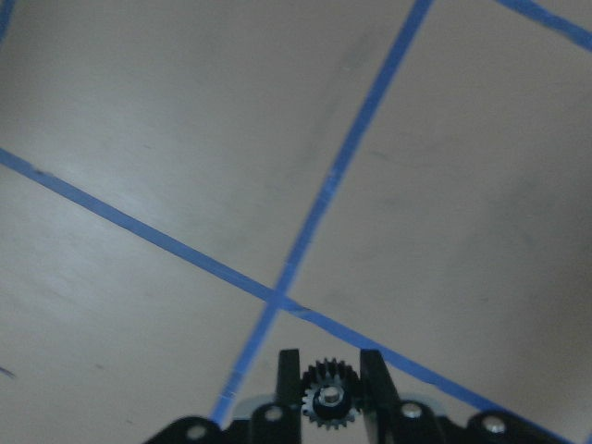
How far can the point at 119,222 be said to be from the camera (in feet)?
0.984

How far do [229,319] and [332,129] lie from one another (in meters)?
0.150

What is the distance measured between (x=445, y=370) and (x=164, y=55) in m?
0.286

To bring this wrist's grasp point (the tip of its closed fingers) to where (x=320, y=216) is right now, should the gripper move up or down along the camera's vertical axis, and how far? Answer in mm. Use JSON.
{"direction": "up", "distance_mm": 62}

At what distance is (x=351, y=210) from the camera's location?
0.937ft

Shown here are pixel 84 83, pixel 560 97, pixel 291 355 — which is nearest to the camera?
pixel 291 355

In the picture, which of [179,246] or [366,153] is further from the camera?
[179,246]

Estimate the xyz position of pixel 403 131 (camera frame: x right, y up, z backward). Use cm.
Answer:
(6.6, 5.6, -27.5)

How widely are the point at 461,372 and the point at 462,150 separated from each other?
0.152 m

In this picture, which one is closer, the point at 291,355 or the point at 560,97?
the point at 291,355

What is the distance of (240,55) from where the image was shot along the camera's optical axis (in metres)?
0.277

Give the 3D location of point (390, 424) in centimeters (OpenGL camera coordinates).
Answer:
(2.3, -5.2, -10.9)

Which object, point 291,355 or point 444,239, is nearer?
point 291,355

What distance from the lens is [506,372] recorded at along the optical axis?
0.963 ft

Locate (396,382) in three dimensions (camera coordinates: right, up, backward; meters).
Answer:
(0.067, -0.115, -0.301)

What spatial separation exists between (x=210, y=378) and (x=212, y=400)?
0.017m

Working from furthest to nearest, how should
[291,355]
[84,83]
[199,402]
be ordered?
[199,402] → [84,83] → [291,355]

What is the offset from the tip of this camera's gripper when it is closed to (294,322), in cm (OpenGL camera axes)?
(-1.6, -1.3, -14.1)

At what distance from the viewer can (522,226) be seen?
27.8 cm

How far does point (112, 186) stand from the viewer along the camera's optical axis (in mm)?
297

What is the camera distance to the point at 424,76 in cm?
26.9

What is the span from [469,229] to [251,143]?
0.155 metres

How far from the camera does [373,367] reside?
14.2 cm

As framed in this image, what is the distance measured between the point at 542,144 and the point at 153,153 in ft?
0.833

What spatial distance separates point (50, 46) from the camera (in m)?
0.286

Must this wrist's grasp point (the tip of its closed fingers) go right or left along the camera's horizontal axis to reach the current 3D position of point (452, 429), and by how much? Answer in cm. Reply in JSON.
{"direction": "right", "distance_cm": 2.9}

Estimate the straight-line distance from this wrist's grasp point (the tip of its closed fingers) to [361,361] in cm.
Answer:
1.7
